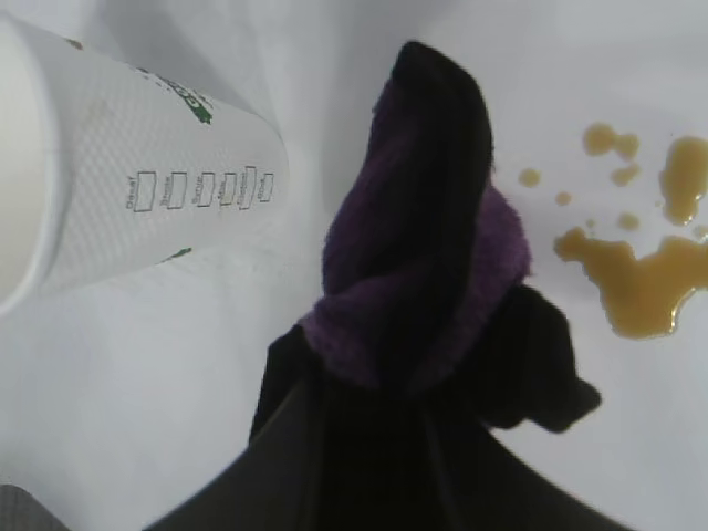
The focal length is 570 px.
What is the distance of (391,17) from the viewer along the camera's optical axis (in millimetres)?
218

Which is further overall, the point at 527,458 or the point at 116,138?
the point at 527,458

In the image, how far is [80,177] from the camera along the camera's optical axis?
139 millimetres

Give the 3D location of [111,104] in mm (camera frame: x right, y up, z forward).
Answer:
(-65, 39, 151)

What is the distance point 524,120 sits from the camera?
0.197 meters

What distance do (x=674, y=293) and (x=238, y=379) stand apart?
18.1 centimetres

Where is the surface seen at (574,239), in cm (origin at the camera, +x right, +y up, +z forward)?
(7.3, 0.5, 19.1)

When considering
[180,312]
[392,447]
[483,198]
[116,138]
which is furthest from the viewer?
[180,312]

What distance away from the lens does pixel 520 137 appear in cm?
19.8

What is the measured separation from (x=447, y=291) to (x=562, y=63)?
0.119 meters

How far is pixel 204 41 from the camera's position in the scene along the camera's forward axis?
0.255 metres

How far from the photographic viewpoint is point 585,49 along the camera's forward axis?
188 mm

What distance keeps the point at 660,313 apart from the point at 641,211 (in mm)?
33

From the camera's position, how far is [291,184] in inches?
9.52

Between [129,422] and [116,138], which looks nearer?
[116,138]

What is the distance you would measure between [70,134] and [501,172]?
13.6cm

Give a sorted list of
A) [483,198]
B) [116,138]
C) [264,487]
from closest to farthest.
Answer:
[264,487]
[483,198]
[116,138]

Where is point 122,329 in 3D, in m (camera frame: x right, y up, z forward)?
(-0.121, -0.039, 0.294)

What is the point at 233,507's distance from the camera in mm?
68

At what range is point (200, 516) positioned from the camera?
6.6 centimetres

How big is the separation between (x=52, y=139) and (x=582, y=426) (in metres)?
0.181

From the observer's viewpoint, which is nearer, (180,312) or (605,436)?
(605,436)

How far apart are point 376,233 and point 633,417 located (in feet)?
0.402
